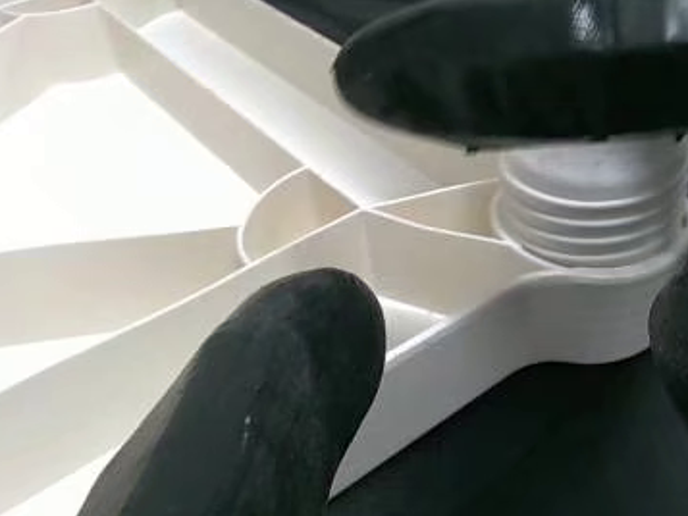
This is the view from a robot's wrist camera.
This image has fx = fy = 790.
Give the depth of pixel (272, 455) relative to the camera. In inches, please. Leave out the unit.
2.5
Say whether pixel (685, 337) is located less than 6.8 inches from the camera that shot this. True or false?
true
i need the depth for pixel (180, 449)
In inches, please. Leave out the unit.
2.4
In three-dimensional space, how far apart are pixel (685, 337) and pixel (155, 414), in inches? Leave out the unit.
2.2
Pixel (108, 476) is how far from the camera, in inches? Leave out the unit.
2.7
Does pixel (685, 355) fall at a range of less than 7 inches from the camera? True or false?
true
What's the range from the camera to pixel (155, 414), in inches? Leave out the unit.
2.9
